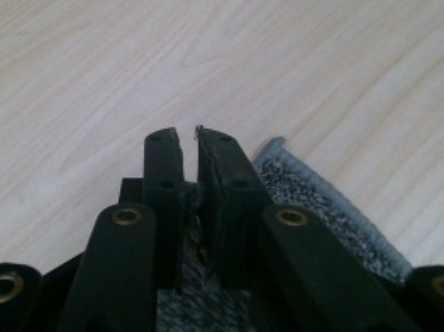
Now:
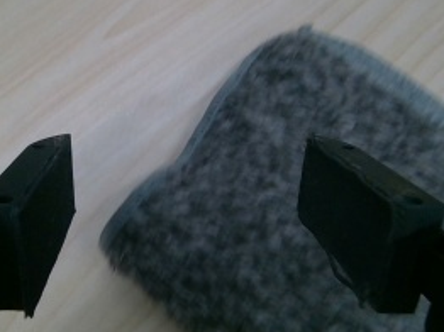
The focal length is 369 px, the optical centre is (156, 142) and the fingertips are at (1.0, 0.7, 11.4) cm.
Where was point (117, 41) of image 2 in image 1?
[73, 174]
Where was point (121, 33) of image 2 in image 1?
[77, 163]
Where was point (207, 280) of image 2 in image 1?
out of view
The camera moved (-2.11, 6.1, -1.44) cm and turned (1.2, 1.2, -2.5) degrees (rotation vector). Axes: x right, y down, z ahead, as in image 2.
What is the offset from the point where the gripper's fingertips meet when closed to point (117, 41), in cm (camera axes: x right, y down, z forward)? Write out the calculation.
Match in image 1: (73, 174)
Lens distortion: small
With the camera's turn undone = (73, 174) rotated by (-1.2, -1.2, 2.5) degrees = (63, 178)
Parallax in y = 178 - 41 = 137 px
Pixels from centre = 178 - 142 = 36 px
Depth = (focal length · move down - pixels from centre · move ahead) / parallax = (369 · 6.1 - 36 · (-1.44)) / 137 = (2250.9 - (-51.84)) / 137 = 2302.74 / 137 = 16.8 cm
Right of the camera = (x - centre x) · depth / focal length = (117 - 156) · 16.8 / 369 = -1.8 cm
Down from the camera = (y - centre y) · depth / focal length = (41 - 142) · 16.8 / 369 = -4.6 cm
Offset = (right, down, depth) - fingertips = (-1.8, -4.6, 16.8) - (1.0, 0.7, 11.4) = (-2.8, -5.3, 5.4) cm
Between the fingers? no
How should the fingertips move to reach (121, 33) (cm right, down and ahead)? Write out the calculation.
Match in image 1: (77, 163)
Lens distortion: small
With the camera's turn undone = (77, 163) rotated by (-1.2, -1.2, 2.5) degrees = (68, 167)
Parallax in y = 167 - 33 = 134 px
Pixels from centre = 167 - 142 = 25 px
Depth = (focal length · move down - pixels from centre · move ahead) / parallax = (369 · 6.1 - 25 · (-1.44)) / 134 = (2250.9 - (-36)) / 134 = 2286.9 / 134 = 17.1 cm
Right of the camera = (x - centre x) · depth / focal length = (121 - 156) · 17.1 / 369 = -1.6 cm
Down from the camera = (y - centre y) · depth / focal length = (33 - 142) · 17.1 / 369 = -5.1 cm
Offset = (right, down, depth) - fingertips = (-1.6, -5.1, 17.1) - (1.0, 0.7, 11.4) = (-2.6, -5.8, 5.7) cm
Between the fingers? no
